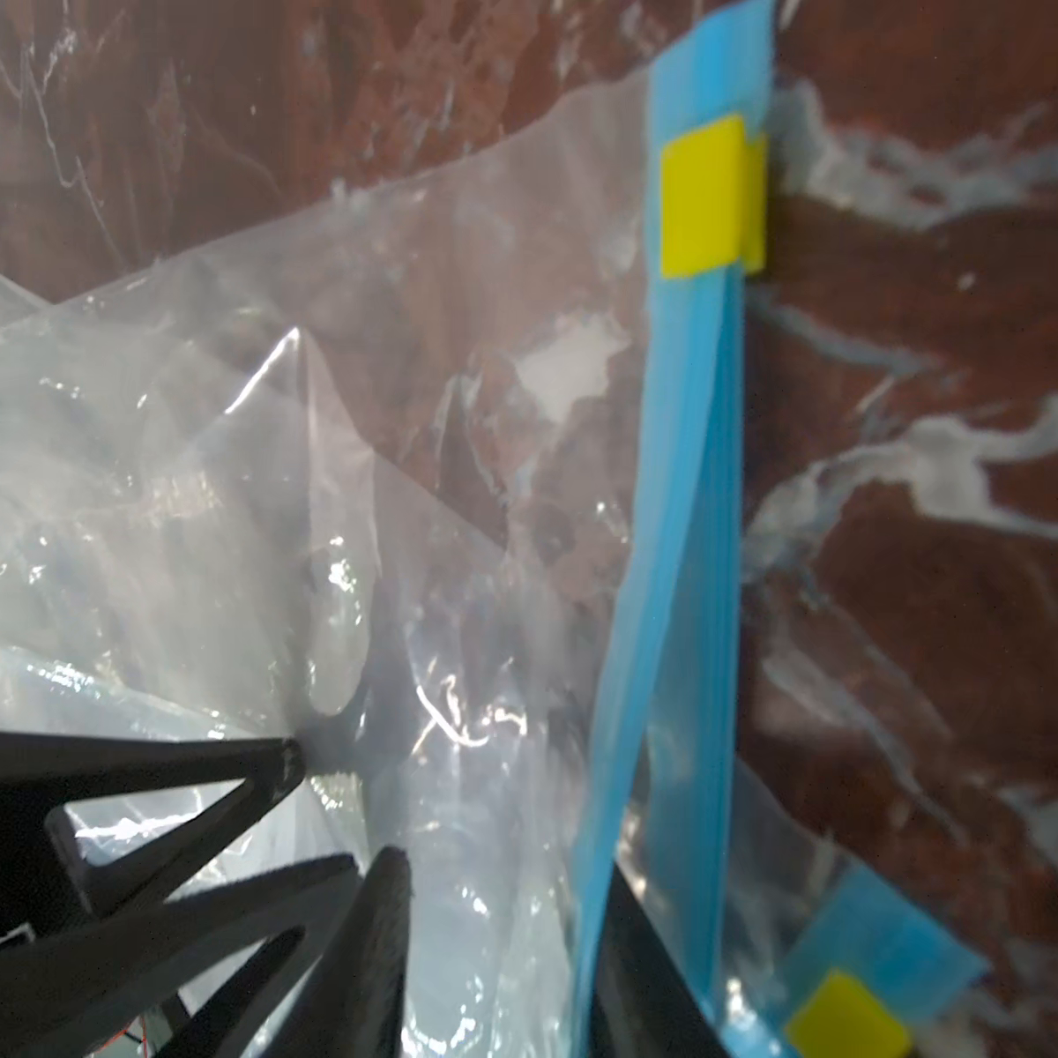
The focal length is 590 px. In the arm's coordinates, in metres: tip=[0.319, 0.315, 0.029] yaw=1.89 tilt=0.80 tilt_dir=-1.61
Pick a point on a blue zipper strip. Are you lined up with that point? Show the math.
Blue zipper strip: at (669, 549)
Going straight down, the gripper lands at: (573, 807)
Gap right in the image ≈ 0.017 m
Gap up in the image ≈ 0.049 m
Image right, in the arm's axes = (cos(yaw), sin(yaw)) = (cos(1.89), sin(1.89)) = (-0.314, 0.949)
Image up, in the arm's axes = (-sin(yaw), cos(yaw)) = (-0.949, -0.314)
Move = gap right × image right + gap up × image up = 0.017 × (-0.314, 0.949) + 0.049 × (-0.949, -0.314) = (-0.052, 0.001) m
Target = tip + move = (0.319, 0.315) + (-0.052, 0.001) = (0.267, 0.316) m
Distance to move = √((-0.052)² + 0.001²) = 0.052 m
Lined up (within 0.02 m)? 0.052 ≥ 0.02, so no
